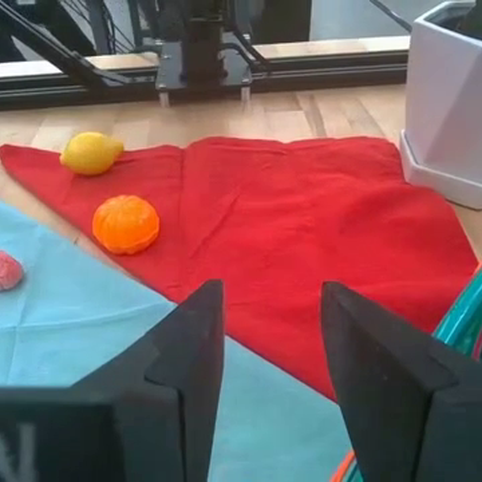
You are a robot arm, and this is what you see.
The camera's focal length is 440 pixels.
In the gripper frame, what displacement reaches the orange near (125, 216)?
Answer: It's 9.4 centimeters left, 5.0 centimeters down and 23.6 centimeters forward.
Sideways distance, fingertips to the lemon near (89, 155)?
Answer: About 14.8 centimeters left.
